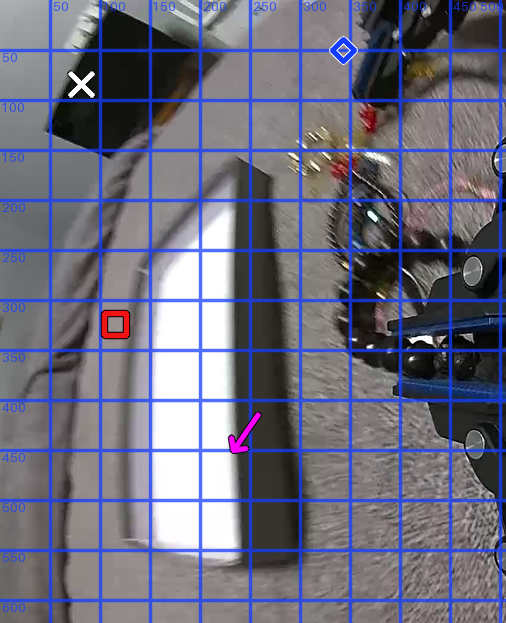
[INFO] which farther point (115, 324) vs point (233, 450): point (115, 324)
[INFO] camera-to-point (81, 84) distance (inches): 51.4
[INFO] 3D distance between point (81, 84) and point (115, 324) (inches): 55.8
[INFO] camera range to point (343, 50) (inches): 11.2
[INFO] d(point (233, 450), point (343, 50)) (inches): 13.9
